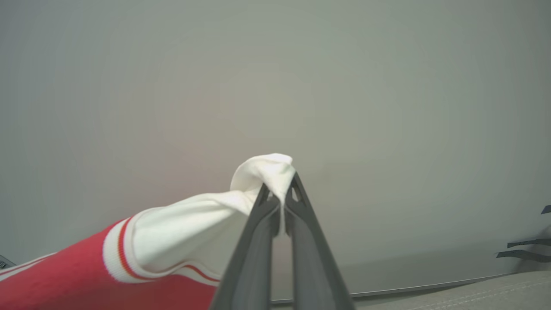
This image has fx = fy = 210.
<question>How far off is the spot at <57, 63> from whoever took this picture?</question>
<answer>About 22.1 centimeters from the camera.</answer>
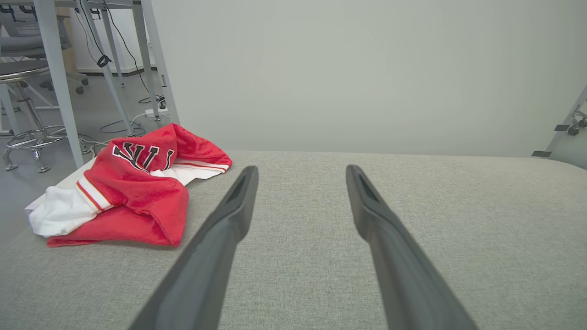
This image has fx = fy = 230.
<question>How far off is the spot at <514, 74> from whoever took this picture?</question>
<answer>About 57.0 centimeters from the camera.</answer>
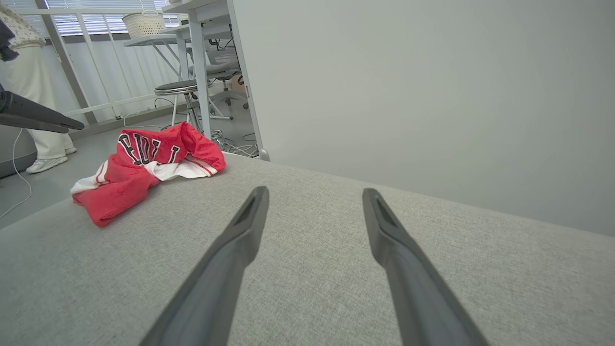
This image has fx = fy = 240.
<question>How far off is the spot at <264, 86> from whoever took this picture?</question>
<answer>About 69.9 centimeters from the camera.</answer>
